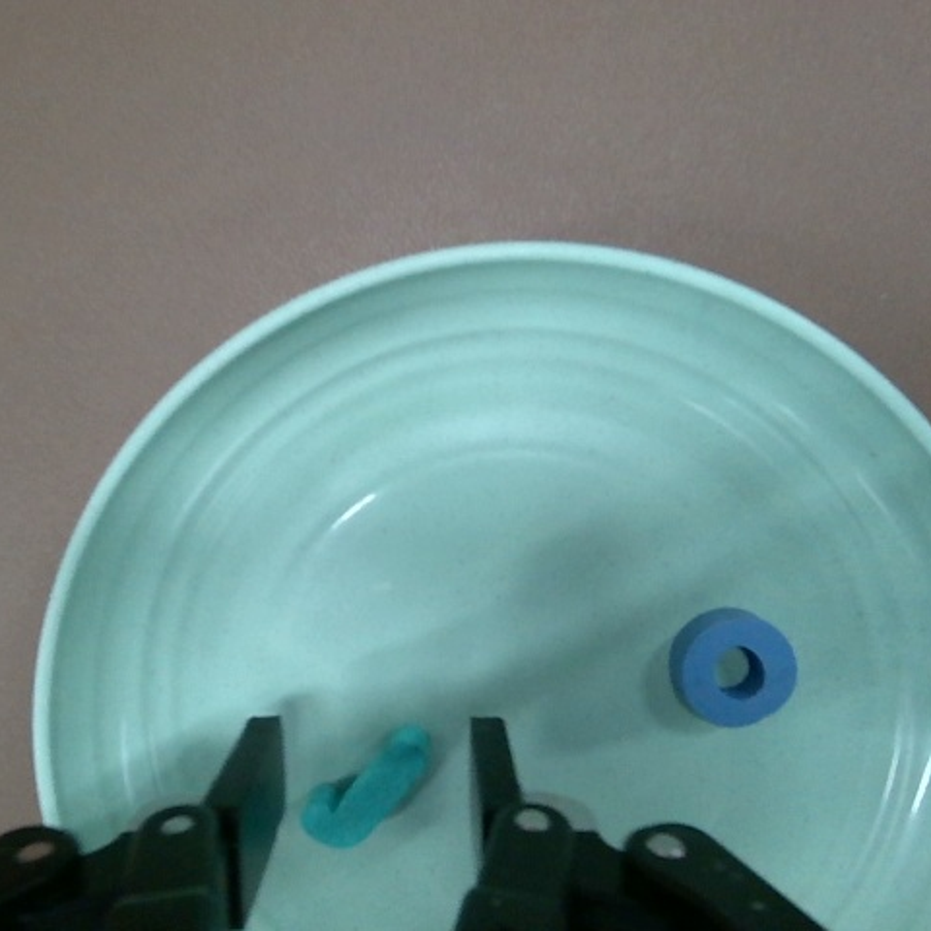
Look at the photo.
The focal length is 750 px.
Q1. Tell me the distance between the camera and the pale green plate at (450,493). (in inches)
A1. The z-distance from the camera to the pale green plate at (450,493) is 6.5 inches.

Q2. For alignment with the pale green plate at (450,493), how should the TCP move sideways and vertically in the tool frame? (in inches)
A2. Centering the claw on the pale green plate at (450,493) means moving it 0.7 inches to the right and 2.3 inches up.

